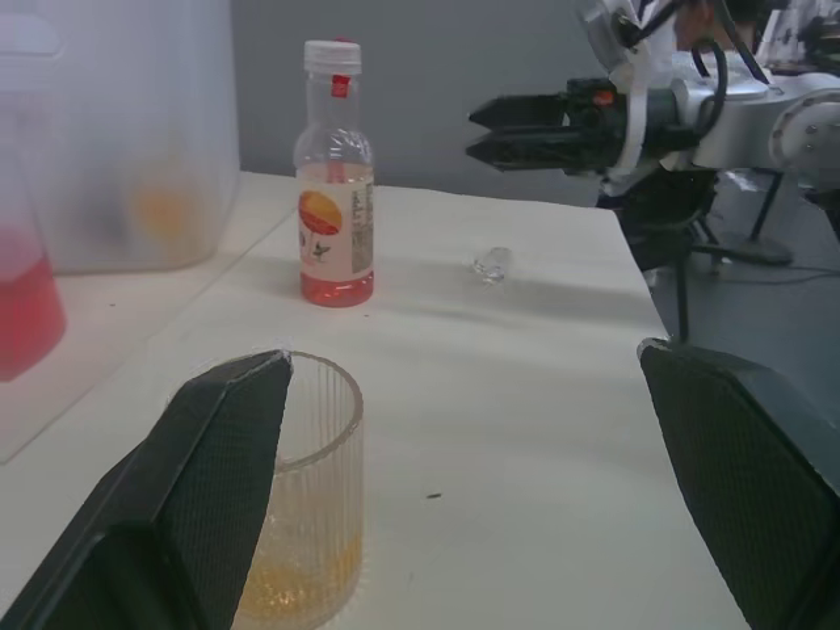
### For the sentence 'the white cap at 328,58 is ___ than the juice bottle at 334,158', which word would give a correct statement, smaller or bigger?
smaller

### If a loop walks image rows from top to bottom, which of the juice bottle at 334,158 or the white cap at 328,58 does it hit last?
the juice bottle

